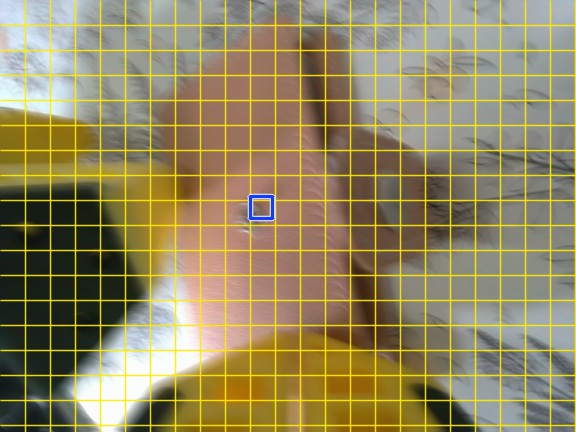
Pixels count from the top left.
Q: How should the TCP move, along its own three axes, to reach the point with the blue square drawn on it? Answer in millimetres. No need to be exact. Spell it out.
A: left by nine millimetres, up by thirty-one millimetres and forward by twenty-three millimetres
